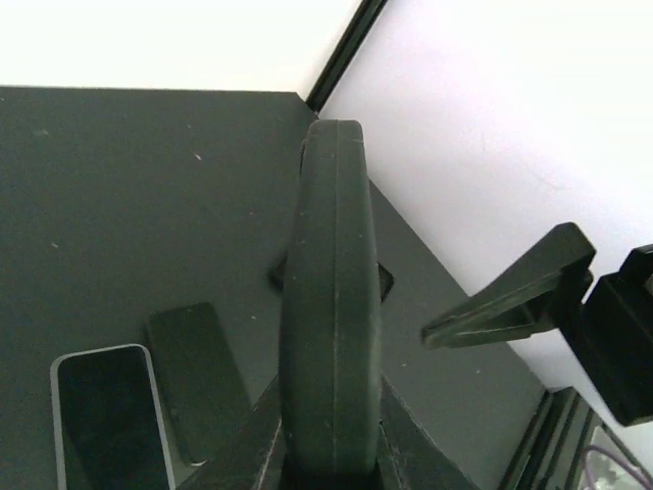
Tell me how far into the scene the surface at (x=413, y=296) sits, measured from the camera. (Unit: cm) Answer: 60.9 cm.
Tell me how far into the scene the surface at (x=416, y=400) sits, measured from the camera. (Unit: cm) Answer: 49.3 cm.
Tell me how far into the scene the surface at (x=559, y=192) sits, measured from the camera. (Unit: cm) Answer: 60.3 cm.
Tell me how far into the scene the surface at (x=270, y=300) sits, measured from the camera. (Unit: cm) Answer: 47.1 cm.
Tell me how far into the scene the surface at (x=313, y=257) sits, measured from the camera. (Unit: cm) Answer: 6.1 cm.
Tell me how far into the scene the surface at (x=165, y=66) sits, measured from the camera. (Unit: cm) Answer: 57.0 cm.
